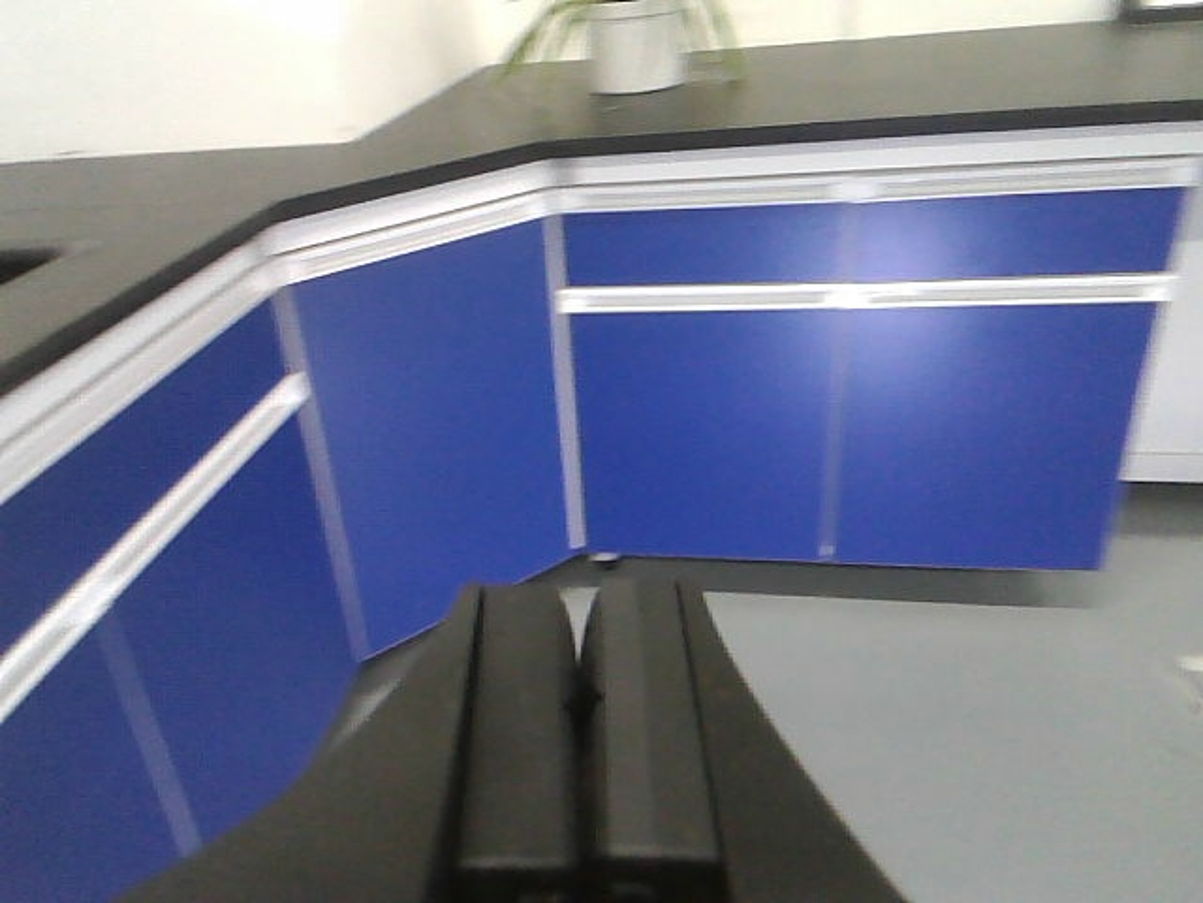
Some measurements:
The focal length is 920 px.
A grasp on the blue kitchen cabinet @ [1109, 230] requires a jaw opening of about 10.1 cm.
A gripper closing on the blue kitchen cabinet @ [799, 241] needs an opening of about 9.7 cm.
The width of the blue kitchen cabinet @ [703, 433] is 35.2 cm.
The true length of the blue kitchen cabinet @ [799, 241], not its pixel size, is 35.5 cm.
